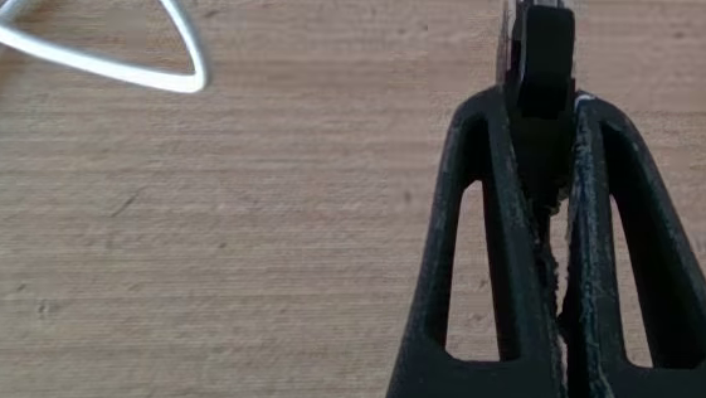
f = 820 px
1. If I'm looking through this camera, how far away is the spot at pixel column 201, row 178?
Options: 7.3 cm | 16.0 cm | 3.4 cm
16.0 cm
2. Quick one: depth of the spot at pixel column 76, row 180?
Options: 7.1 cm | 10.6 cm | 24.3 cm | 16.1 cm
16.1 cm
3. How far is the spot at pixel column 327, row 18 from where the picture was taken?
Options: 2.8 cm | 5.1 cm | 9.4 cm | 17.2 cm
17.2 cm
4. Now find how far the spot at pixel column 76, row 180 is from the spot at pixel column 201, row 178.
2.3 cm
5. dist the spot at pixel column 128, row 246 to the spot at pixel column 103, row 161?
1.8 cm
6. For this image, determine the depth of the spot at pixel column 146, row 9.
Options: 34.7 cm | 17.6 cm
17.6 cm
